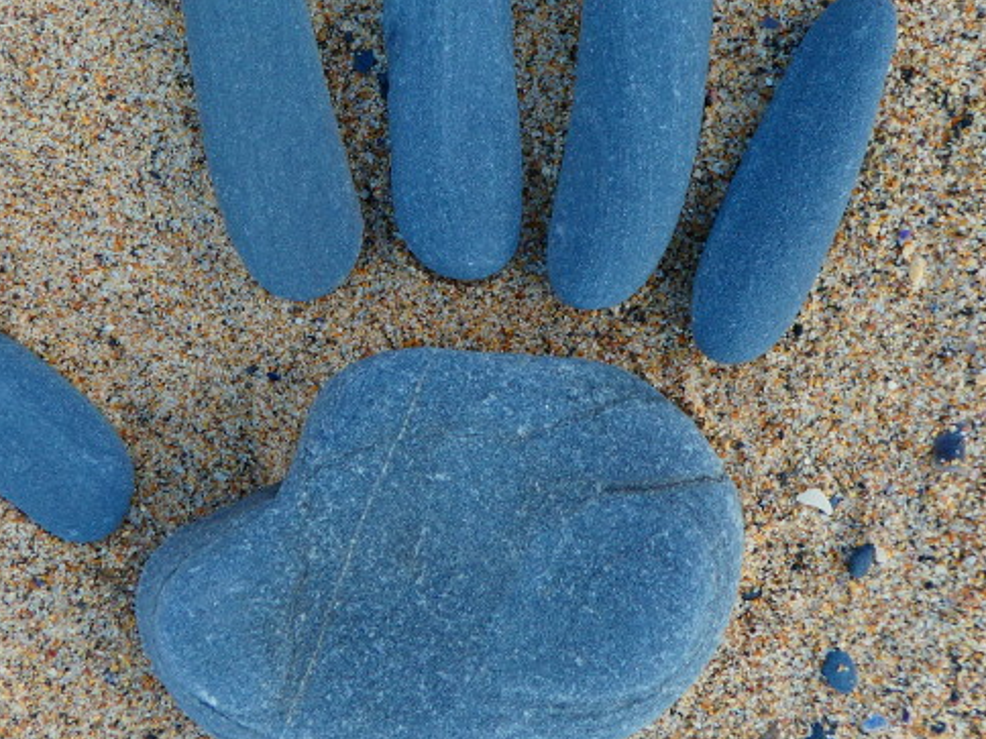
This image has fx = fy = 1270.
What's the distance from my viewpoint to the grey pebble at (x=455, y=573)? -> 21.1 cm.
